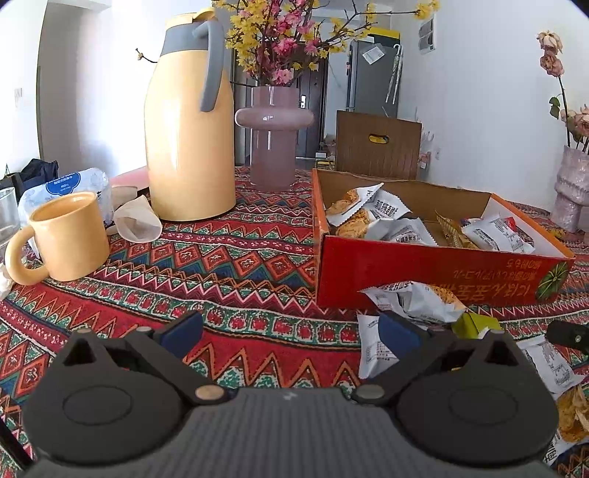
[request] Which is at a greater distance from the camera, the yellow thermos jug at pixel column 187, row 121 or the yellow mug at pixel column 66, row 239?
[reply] The yellow thermos jug.
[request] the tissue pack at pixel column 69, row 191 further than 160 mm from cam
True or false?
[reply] True.
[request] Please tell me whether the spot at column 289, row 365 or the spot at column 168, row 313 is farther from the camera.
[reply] The spot at column 168, row 313.
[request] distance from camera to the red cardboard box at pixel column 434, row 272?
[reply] 202 mm.
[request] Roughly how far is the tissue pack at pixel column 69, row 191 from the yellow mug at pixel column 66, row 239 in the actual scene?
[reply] 113 mm.
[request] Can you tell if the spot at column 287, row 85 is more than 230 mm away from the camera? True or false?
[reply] True.
